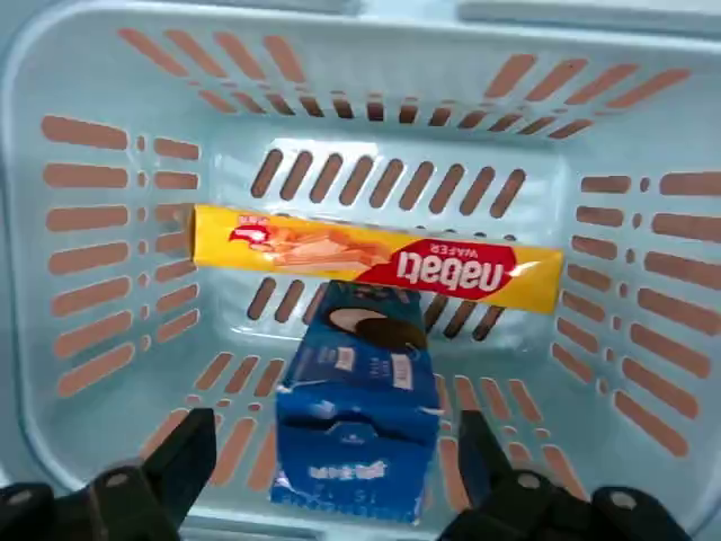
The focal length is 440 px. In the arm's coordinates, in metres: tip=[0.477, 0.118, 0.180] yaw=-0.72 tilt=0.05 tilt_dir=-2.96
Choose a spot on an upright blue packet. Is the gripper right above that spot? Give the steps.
Upright blue packet: pixel (355, 423)
Where the gripper would land: (340, 412)
Error right in the image ≈ 0.005 m
Error up in the image ≈ -0.005 m
Image right, in the arm's axes = (cos(yaw), sin(yaw)) = (cos(-0.72), sin(-0.72)) = (0.752, -0.659)
Image up, in the arm's axes = (-sin(yaw), cos(yaw)) = (0.659, 0.752)
Move = error right × image right + error up × image up = 0.005 × (0.752, -0.659) + (-0.005) × (0.659, 0.752) = (0.000, -0.007) m
New position = tip + move = (0.477, 0.118) + (0.000, -0.007) = (0.477, 0.111) m
Length of the move = √(0.000² + (-0.007)²) = 0.007 m
Lined up (within 0.02 m)? 0.007 < 0.02, so yes
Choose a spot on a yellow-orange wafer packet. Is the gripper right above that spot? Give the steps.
Yellow-orange wafer packet: pixel (372, 254)
Where the gripper would land: (340, 412)
Error right in the image ≈ 0.010 m
Error up in the image ≈ 0.050 m
Image right, in the arm's axes = (cos(yaw), sin(yaw)) = (cos(-0.72), sin(-0.72)) = (0.752, -0.659)
Image up, in the arm's axes = (-sin(yaw), cos(yaw)) = (0.659, 0.752)
Move = error right × image right + error up × image up = 0.010 × (0.752, -0.659) + 0.050 × (0.659, 0.752) = (0.040, 0.031) m
New position = tip + move = (0.477, 0.118) + (0.040, 0.031) = (0.517, 0.149) m
Length of the move = √(0.040² + 0.031²) = 0.051 m
Lined up (within 0.02 m)? 0.051 ≥ 0.02, so no
